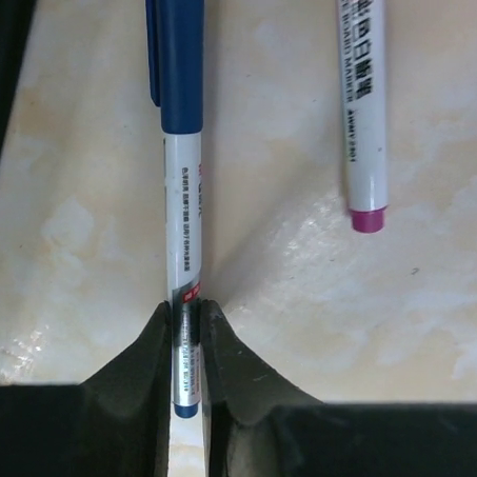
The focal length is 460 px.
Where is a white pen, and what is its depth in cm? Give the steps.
Position in the image: (370, 120)
Edges: (343, 116), (385, 115)
Apparent size = sqrt((385 - 343)^2 + (116 - 115)^2) = 42 px
Real size ≈ 1.0 cm
Distance = focal length * real size / apparent size = 460 * 1.0 / 42 = 11.0 cm
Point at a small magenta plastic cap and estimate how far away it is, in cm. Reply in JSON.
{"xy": [366, 218], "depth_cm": 12.6}
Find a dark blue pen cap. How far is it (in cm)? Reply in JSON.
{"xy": [177, 81], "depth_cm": 10.9}
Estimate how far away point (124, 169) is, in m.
0.13
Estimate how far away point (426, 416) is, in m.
0.03
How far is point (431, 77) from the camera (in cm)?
11.7
